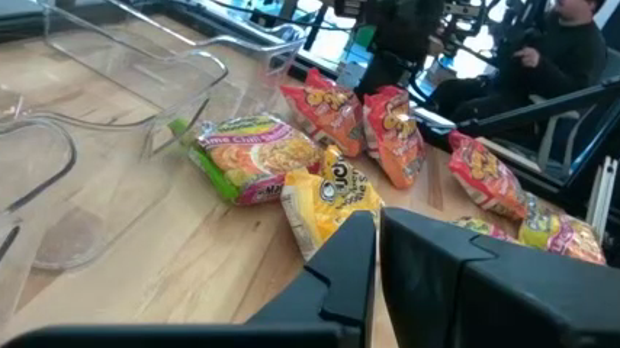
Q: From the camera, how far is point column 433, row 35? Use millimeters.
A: 570 mm from the camera.
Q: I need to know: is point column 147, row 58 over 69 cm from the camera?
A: no
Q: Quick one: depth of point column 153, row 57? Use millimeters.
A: Maybe 533 mm.
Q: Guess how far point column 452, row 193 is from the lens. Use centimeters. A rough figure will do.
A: About 62 cm from the camera.
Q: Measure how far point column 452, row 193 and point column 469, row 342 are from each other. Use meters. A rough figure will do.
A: Roughly 0.59 m.
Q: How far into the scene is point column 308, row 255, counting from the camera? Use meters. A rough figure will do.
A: It's about 0.36 m away.
